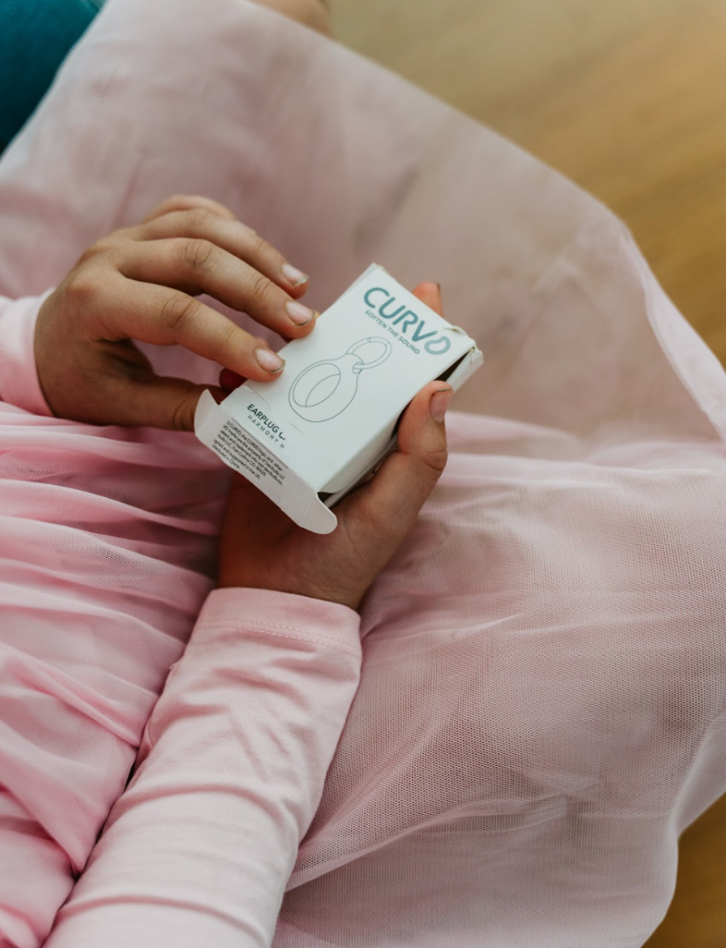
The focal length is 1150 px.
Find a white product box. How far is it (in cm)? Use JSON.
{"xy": [336, 399], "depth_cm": 38.6}
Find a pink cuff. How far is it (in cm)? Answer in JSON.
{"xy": [278, 617], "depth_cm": 41.3}
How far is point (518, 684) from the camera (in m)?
0.387
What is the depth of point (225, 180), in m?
0.480
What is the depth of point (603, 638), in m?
0.383
